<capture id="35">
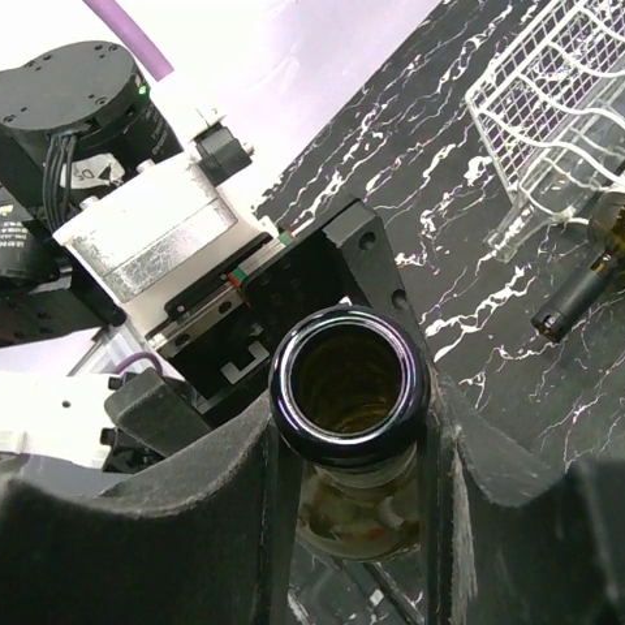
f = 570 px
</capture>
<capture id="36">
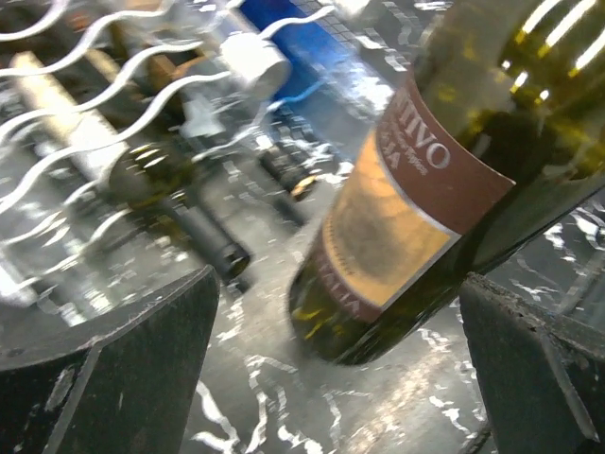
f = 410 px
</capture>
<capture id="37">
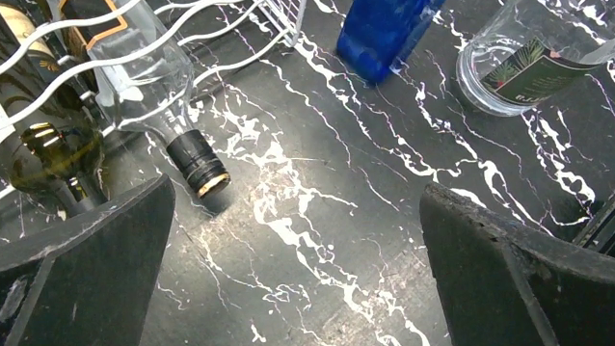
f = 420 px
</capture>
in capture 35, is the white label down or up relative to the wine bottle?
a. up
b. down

a. up

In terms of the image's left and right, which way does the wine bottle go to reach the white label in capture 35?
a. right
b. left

b. left

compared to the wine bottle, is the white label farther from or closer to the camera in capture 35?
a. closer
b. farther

b. farther

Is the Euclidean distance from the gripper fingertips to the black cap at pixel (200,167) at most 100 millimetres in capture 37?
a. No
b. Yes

a. No

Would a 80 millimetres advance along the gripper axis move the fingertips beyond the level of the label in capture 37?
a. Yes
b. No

b. No

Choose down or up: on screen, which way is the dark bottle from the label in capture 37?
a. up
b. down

b. down

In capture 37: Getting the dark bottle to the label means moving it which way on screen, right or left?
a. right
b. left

a. right

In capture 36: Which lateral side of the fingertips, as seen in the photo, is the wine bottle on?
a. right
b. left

a. right

